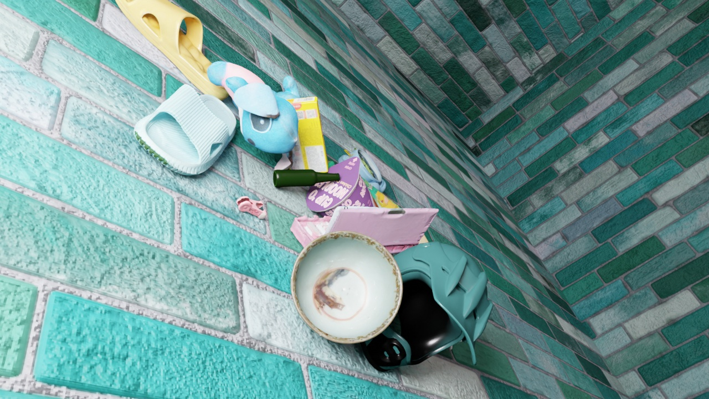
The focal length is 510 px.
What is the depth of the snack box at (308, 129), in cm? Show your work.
Opposite edges: (306, 97), (309, 169)
Physical size parallel to the image plane ≈ 13.8 cm
Size in pixels = √((309 - 306)² + (169 - 97)²) = 72 px
Distance = focal length · physical size / size in pixels = 510 · 13.8 / 72 = 97.8 cm
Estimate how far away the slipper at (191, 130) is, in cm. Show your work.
Opposite edges: (157, 160), (219, 99)
Physical size parallel to the image plane ≈ 13.4 cm
Size in pixels = √((219 - 157)² + (160 - 99)²) = 87 px
Distance = focal length · physical size / size in pixels = 510 · 13.4 / 87 = 78.6 cm
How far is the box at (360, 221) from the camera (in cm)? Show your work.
Opposite edges: (291, 227), (427, 230)
Physical size parallel to the image plane ≈ 23.7 cm
Size in pixels = √((427 - 291)² + (230 - 227)²) = 136 px
Distance = focal length · physical size / size in pixels = 510 · 23.7 / 136 = 88.9 cm
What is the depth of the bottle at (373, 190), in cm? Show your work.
Opposite edges: (340, 157), (397, 208)
Physical size parallel to the image plane ≈ 16.4 cm
Size in pixels = √((397 - 340)² + (208 - 157)²) = 76 px
Distance = focal length · physical size / size in pixels = 510 · 16.4 / 76 = 110.1 cm
